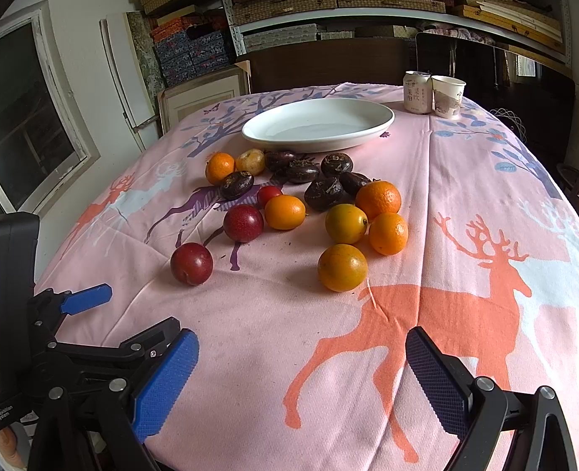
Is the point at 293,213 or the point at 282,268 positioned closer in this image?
the point at 282,268

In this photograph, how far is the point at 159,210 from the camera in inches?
13.92

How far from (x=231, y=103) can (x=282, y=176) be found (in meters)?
0.532

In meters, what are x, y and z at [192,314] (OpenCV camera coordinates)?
(-0.084, 0.066, 0.201)

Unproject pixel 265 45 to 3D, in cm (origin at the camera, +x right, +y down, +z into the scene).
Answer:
(-14.3, -104.0, 112.0)

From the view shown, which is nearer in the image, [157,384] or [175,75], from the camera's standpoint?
[157,384]

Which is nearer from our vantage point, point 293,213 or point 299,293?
point 299,293

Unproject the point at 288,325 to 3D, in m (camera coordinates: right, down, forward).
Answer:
(-0.001, 0.066, 0.181)

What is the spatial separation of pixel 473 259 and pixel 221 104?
2.627 feet

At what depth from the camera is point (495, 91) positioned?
2.583 ft

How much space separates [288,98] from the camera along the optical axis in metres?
0.634

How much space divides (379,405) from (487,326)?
10.2cm

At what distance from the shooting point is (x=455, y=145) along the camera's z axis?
12.93 inches

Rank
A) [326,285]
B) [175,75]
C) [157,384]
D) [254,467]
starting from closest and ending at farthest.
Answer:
[157,384]
[254,467]
[326,285]
[175,75]

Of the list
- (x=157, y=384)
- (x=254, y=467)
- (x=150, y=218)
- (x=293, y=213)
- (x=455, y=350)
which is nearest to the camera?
(x=157, y=384)

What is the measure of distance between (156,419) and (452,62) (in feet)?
4.518

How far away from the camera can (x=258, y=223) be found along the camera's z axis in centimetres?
24.8

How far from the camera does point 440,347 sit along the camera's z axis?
0.142 meters

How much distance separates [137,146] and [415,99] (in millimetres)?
1538

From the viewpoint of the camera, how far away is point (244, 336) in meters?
0.179

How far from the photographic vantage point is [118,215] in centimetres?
37.5

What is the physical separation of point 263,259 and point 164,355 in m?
0.159

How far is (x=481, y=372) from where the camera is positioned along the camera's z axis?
0.117 m
